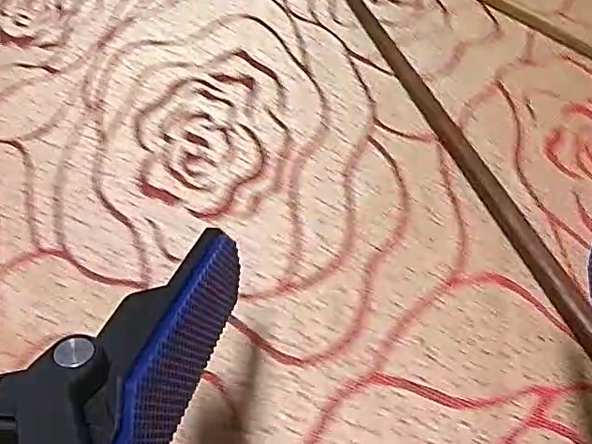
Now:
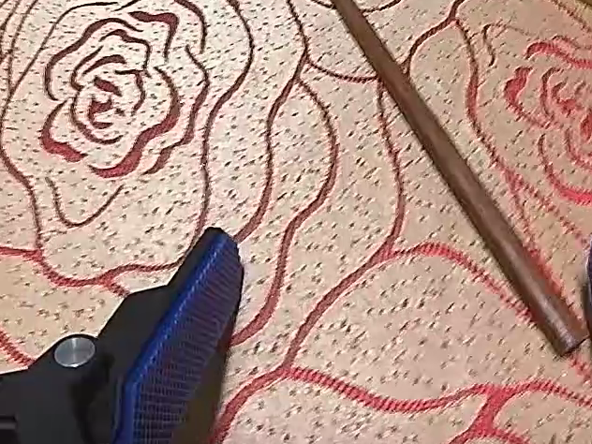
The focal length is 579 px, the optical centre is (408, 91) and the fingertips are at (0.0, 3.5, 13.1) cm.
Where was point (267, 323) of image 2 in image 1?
[357, 340]
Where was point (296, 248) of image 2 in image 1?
[379, 280]
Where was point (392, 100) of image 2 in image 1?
[450, 156]
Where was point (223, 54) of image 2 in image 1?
[300, 114]
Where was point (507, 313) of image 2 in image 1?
[552, 329]
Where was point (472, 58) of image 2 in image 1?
[516, 119]
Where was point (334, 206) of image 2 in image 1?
[409, 245]
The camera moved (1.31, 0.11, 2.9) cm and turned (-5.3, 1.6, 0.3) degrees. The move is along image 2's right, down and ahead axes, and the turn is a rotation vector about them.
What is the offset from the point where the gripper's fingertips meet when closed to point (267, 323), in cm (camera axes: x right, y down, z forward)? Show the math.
Same point in image 1: (357, 340)
Lens distortion: too large to triangulate
Depth by eye ≈ 11.4 cm
Right of the camera ≈ -3.0 cm
Down from the camera ≈ 4.9 cm
Offset = (right, down, depth) − fingertips = (-3.0, 4.9, 11.4) − (0.0, 3.5, 13.1) = (-3.0, 1.4, -1.7) cm
Between the fingers? maybe
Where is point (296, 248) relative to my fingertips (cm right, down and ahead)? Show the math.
Same point in image 1: (379, 280)
Lens distortion: small
Corrected for the turn = (379, 280) rotated by (5.3, -1.6, -0.3) degrees = (365, 223)
Parallax in x = 365 − 296 = 69 px
Pixels from centre = 365 − 408 = -43 px
Depth = (focal length × move right − pixels from centre × move ahead) / parallax = (579 × 1.31 − (-43) × 2.9) / 69 = (758.49 − (-124.7)) / 69 = 883.19 / 69 = 12.8 cm
Right of the camera ≈ -2.6 cm
Down from the camera ≈ 3.6 cm
Offset = (right, down, depth) − fingertips = (-2.6, 3.6, 12.8) − (0.0, 3.5, 13.1) = (-2.6, 0.1, -0.3) cm
Between the fingers? maybe
